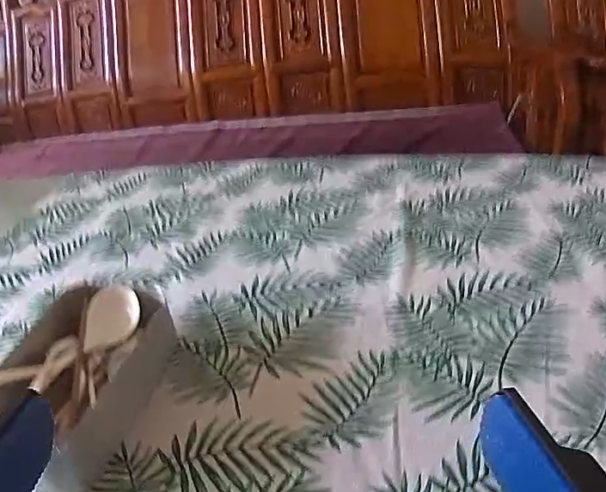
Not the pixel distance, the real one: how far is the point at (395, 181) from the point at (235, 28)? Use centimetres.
Approximately 91 cm
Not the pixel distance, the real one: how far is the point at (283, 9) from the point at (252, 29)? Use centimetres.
Approximately 11 cm
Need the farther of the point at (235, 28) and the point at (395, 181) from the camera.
The point at (235, 28)
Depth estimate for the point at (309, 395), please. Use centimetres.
Approximately 42 cm
